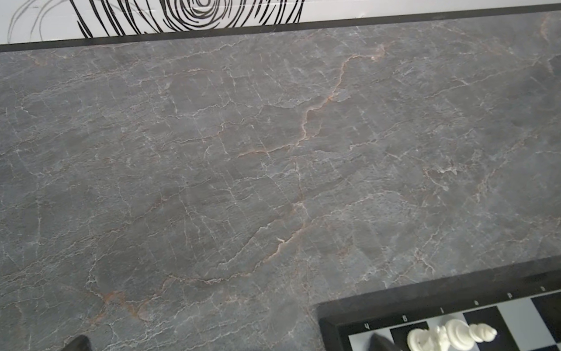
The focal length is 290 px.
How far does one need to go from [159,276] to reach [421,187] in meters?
0.269

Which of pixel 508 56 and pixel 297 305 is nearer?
pixel 297 305

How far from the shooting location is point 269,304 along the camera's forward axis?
0.241m

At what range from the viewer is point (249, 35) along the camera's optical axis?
38.9cm

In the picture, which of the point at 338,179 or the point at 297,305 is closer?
the point at 297,305

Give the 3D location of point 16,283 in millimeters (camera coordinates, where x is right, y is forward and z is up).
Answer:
(-213, 203, -82)

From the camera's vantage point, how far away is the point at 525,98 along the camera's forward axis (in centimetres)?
42.6

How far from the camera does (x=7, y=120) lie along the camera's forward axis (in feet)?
0.865

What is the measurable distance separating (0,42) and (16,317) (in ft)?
1.106

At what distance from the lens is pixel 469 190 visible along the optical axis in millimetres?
338

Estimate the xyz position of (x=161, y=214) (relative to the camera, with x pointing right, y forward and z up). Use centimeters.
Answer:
(-11.1, 25.5, -3.4)

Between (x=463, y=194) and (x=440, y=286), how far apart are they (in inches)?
3.96

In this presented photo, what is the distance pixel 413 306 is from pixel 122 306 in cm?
23.2

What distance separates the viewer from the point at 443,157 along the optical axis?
353 millimetres

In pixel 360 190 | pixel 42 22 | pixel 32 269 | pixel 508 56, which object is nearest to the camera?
pixel 32 269

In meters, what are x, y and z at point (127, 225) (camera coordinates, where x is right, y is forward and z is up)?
(-0.138, 0.244, -0.042)

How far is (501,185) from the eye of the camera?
35.0 cm

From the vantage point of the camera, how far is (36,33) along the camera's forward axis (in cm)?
33.8

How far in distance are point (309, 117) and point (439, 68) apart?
20.1 cm

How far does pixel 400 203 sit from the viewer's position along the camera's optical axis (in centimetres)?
31.4

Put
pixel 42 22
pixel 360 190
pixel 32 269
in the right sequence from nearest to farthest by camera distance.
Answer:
pixel 32 269 < pixel 360 190 < pixel 42 22

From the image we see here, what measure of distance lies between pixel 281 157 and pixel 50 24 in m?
0.339

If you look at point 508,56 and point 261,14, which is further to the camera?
point 508,56
